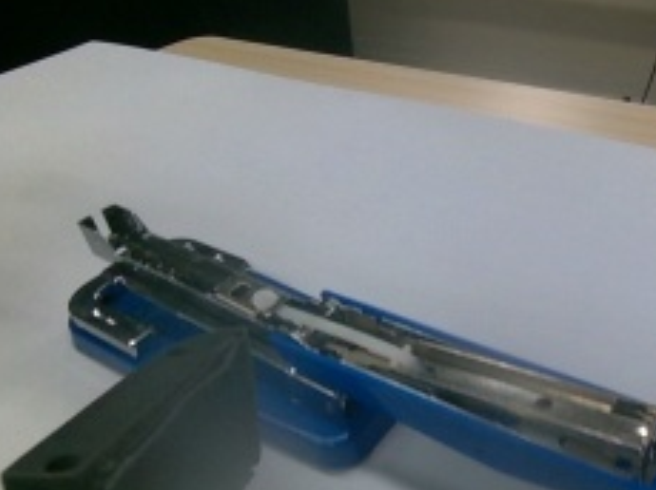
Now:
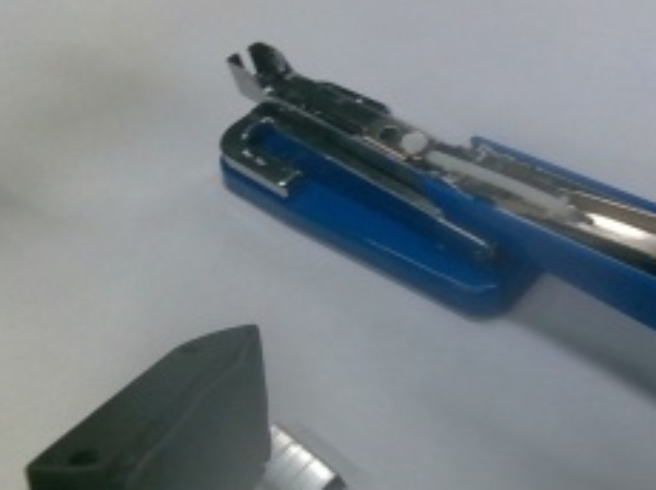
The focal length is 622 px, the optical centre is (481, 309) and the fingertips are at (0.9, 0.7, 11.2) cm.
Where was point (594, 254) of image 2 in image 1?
[436, 403]
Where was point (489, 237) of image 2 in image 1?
[338, 389]
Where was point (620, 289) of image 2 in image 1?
[463, 434]
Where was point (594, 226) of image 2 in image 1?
[434, 374]
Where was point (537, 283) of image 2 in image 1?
[389, 433]
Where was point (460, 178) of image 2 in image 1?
[309, 332]
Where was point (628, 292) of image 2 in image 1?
[471, 437]
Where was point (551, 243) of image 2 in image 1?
[397, 393]
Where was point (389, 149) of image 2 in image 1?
[239, 306]
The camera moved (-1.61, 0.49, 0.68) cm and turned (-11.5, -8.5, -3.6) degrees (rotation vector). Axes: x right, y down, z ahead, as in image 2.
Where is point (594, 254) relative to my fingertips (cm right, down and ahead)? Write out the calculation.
Match in image 1: (436, 403)
Lens distortion: small
With the camera's turn undone = (436, 403) rotated by (11.5, 8.5, 3.6) degrees = (527, 277)
Shift in x = 527 - 594 = -67 px
Pixels from centre = 527 - 481 = 46 px
Depth = (focal length * move right - pixels from centre * move ahead) / shift = (622 * (-1.61) - 46 * 0.68) / (-67) = (-1001.42 - 31.28) / (-67) = -1032.7 / (-67) = 15.4 cm
Right of the camera = (x - centre x) * depth / focal length = (594 - 481) * 15.4 / 622 = 2.8 cm
Down from the camera = (y - centre y) * depth / focal length = (254 - 309) * 15.4 / 622 = -1.4 cm
Offset = (right, down, depth) - fingertips = (2.8, -1.4, 15.4) - (0.9, 0.7, 11.2) = (1.9, -2.1, 4.2) cm
Between the fingers? no
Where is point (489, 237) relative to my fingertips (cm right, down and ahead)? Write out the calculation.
Match in image 1: (338, 389)
Lens distortion: small
With the camera's turn undone = (338, 389) rotated by (11.5, 8.5, 3.6) degrees = (433, 257)
Shift in x = 433 - 489 = -56 px
Pixels from centre = 433 - 481 = -48 px
Depth = (focal length * move right - pixels from centre * move ahead) / shift = (622 * (-1.61) - (-48) * 0.68) / (-56) = (-1001.42 - (-32.64)) / (-56) = -968.78 / (-56) = 17.3 cm
Right of the camera = (x - centre x) * depth / focal length = (489 - 481) * 17.3 / 622 = 0.2 cm
Down from the camera = (y - centre y) * depth / focal length = (237 - 309) * 17.3 / 622 = -2.0 cm
Offset = (right, down, depth) - fingertips = (0.2, -2.0, 17.3) - (0.9, 0.7, 11.2) = (-0.7, -2.7, 6.1) cm
Between the fingers? no
